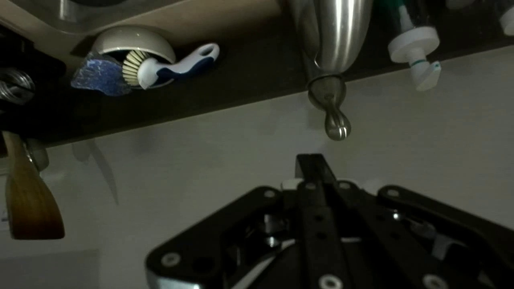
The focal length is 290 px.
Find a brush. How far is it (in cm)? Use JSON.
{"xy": [143, 69], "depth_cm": 45.7}
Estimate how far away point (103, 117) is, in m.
0.574
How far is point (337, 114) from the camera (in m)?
0.365
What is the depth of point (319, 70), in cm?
37.2
